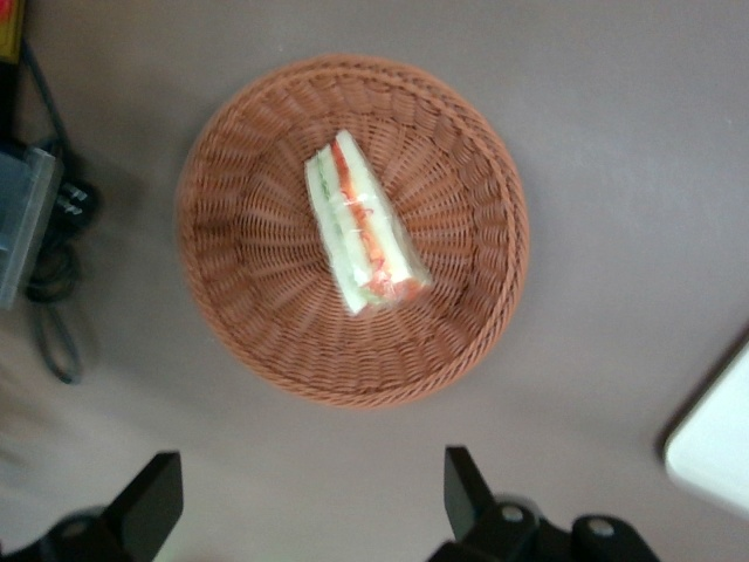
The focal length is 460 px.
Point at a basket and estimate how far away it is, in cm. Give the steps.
Position in the image: (258, 234)
Edge pixels: (305, 61), (402, 401)
Apparent size = sqrt((402 - 305)**2 + (401 - 61)**2) = 354 px
Actual size ~ 28.8 cm
Depth = focal length * actual size / apparent size = 460 * 28.8 / 354 = 37.4 cm
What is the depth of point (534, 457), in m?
0.46
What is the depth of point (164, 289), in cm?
46.0
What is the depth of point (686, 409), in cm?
42.8
